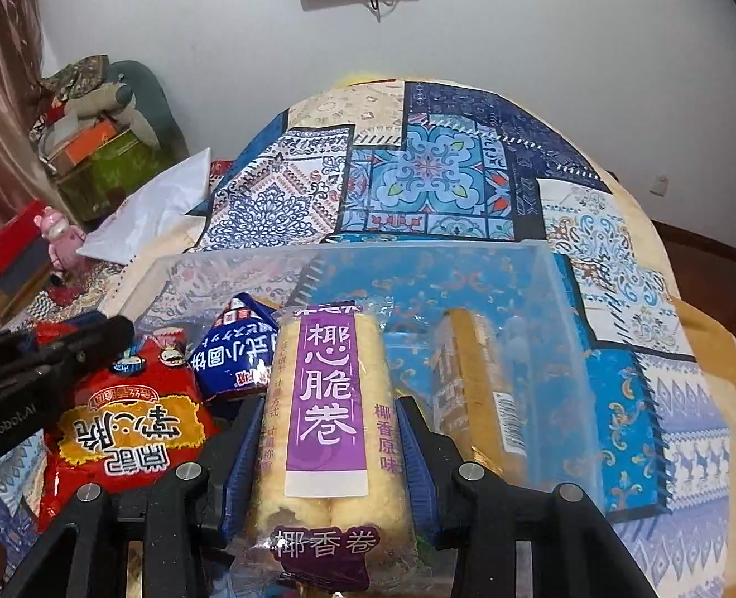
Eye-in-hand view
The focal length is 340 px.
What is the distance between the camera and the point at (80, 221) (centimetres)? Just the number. 119.8
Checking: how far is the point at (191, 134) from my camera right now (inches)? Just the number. 53.3
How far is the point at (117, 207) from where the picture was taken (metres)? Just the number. 0.920
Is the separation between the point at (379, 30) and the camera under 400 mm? No.
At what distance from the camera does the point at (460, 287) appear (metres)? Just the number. 0.199
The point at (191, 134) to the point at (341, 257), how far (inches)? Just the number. 63.3
